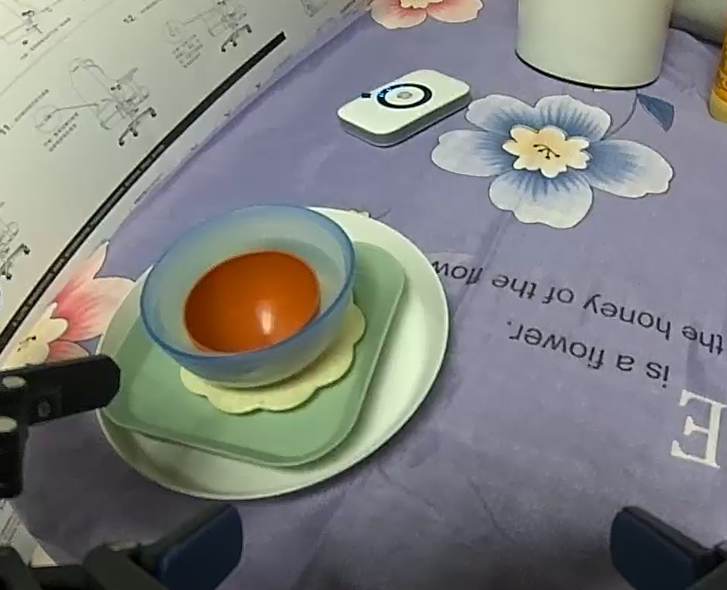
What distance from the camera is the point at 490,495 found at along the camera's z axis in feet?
0.750

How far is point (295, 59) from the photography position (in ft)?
1.723

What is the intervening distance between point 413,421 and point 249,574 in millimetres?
102

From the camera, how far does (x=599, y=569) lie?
198 mm

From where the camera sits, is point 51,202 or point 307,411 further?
point 51,202

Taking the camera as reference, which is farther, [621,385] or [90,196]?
[90,196]

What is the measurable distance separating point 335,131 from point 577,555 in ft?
1.155

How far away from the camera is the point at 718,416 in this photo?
0.771 feet

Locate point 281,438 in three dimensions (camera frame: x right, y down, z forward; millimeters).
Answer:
(-38, 64, 252)

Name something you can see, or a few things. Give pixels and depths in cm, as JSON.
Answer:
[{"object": "white plate", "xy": [419, 342], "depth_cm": 27.3}]

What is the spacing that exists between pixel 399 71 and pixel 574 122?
16.9 centimetres

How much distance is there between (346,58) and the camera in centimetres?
52.1

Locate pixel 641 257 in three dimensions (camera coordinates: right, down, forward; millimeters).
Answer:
(164, -26, 314)

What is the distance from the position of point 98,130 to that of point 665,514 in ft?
1.492

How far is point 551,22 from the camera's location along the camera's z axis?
44.7cm

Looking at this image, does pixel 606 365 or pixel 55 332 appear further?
pixel 55 332

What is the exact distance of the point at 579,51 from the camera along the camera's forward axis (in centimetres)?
44.8

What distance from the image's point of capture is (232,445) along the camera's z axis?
0.827 ft
